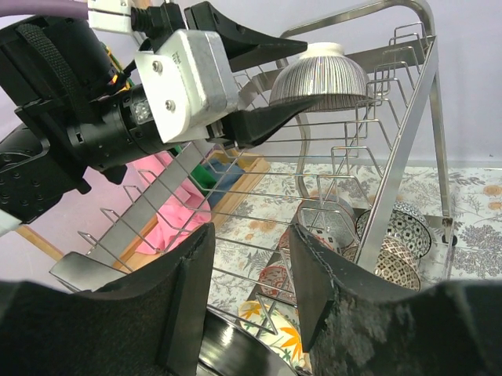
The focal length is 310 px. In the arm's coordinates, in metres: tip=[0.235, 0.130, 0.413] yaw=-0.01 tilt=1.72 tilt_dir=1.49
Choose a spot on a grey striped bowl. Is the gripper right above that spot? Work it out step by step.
Grey striped bowl: at (325, 74)
Spot straight below the gripper: below the picture
Error right in the picture: about 0.061 m
Error up in the picture: about 0.152 m
Picture right, in the arm's axes = (cos(yaw), sin(yaw)) = (cos(-0.01), sin(-0.01)) = (1.000, -0.010)
Picture up, in the arm's axes = (-sin(yaw), cos(yaw)) = (0.010, 1.000)
Move = error right * picture right + error up * picture up = 0.061 * (1.000, -0.010) + 0.152 * (0.010, 1.000) = (0.063, 0.151) m
Goal = tip + move = (0.235, 0.130) + (0.063, 0.151) = (0.298, 0.281) m
Distance to move = sqrt(0.063^2 + 0.151^2) = 0.164 m
Lined up (within 0.02 m)? 0.164 >= 0.02, so no
